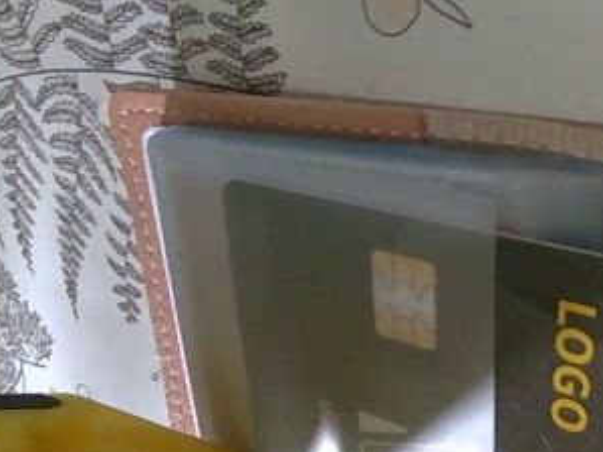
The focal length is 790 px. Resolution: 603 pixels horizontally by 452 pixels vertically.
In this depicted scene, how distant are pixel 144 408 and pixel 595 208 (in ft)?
0.398

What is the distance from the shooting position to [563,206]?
7.7cm

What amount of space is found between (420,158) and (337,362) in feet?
0.106

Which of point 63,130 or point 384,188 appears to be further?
point 63,130

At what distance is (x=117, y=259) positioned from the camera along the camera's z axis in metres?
0.159

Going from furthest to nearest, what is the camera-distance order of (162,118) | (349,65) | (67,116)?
1. (67,116)
2. (162,118)
3. (349,65)

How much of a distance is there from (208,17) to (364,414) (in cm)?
6.1

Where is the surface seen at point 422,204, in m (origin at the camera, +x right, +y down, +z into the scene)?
(0.014, -0.002, 0.089)

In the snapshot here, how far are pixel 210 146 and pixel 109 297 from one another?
6.4 cm

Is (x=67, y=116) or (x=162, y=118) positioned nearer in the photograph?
(x=162, y=118)

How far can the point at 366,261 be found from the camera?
0.098m

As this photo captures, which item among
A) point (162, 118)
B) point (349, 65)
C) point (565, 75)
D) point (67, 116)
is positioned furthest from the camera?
point (67, 116)

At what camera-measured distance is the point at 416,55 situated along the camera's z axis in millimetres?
94

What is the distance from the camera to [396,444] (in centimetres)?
10.3

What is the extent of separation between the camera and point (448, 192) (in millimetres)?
86

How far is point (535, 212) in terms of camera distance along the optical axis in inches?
3.12

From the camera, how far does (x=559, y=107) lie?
0.082 meters

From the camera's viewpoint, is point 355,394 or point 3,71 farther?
point 3,71

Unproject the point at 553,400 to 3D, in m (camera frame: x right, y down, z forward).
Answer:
(0.028, 0.019, 0.083)

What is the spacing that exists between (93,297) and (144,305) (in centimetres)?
1.9

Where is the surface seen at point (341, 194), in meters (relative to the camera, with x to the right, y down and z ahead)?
(0.005, -0.004, 0.098)

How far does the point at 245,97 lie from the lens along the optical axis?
0.379 feet
